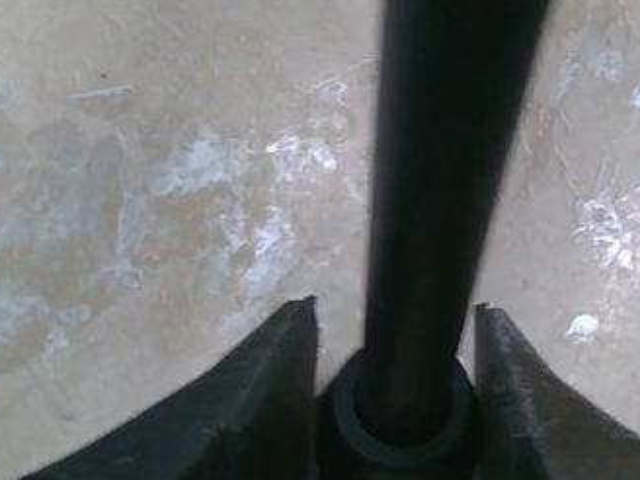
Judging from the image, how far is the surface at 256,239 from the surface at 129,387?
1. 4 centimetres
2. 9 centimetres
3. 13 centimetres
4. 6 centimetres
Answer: 4.
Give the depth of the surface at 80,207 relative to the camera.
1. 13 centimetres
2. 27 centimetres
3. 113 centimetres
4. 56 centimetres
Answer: 2.
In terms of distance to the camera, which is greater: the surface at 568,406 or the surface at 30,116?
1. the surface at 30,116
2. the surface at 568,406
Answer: 1.
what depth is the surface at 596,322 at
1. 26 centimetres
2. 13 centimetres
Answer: 1.
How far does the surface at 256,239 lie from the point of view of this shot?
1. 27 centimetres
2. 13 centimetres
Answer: 1.
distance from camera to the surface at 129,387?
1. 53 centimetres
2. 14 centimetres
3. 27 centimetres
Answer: 3.
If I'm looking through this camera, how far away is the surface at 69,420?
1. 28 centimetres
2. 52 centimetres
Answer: 1.
